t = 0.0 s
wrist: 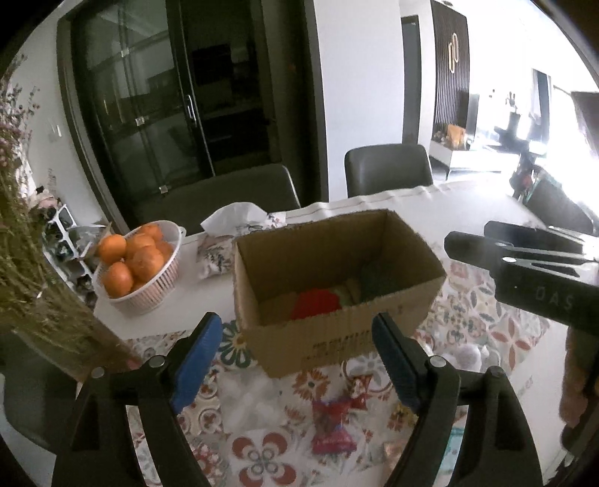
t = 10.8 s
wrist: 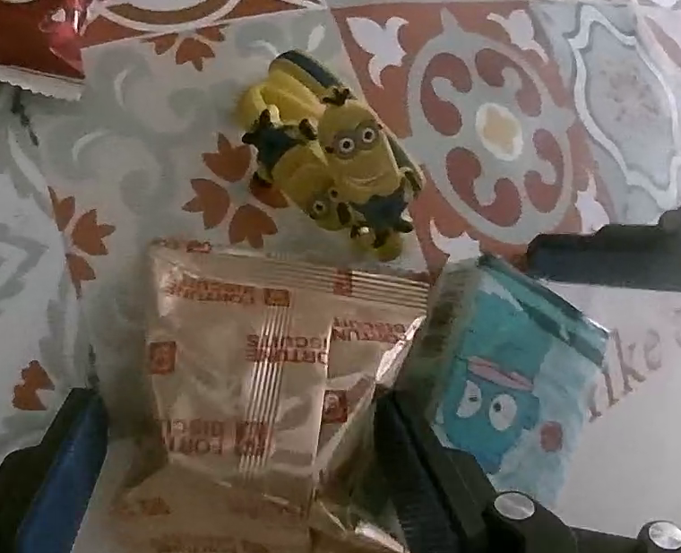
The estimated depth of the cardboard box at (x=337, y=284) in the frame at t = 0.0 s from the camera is 16 inches.
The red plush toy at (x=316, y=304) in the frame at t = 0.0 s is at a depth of 13 inches.
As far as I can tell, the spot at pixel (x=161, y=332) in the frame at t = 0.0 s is 14 inches from the camera.
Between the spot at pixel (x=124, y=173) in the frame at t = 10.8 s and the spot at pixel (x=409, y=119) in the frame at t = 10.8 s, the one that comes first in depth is the spot at pixel (x=124, y=173) in the frame at t = 10.8 s.
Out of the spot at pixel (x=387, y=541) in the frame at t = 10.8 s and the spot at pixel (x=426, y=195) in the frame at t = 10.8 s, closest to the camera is the spot at pixel (x=387, y=541) in the frame at t = 10.8 s.
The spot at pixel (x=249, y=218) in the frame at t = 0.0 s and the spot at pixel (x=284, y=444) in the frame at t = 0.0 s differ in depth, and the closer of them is the spot at pixel (x=284, y=444) in the frame at t = 0.0 s.
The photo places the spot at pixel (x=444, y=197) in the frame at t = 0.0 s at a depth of 24 inches.
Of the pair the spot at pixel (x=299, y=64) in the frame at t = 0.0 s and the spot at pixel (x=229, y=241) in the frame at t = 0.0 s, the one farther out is the spot at pixel (x=299, y=64) in the frame at t = 0.0 s.
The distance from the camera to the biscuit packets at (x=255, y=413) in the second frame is 4 inches.
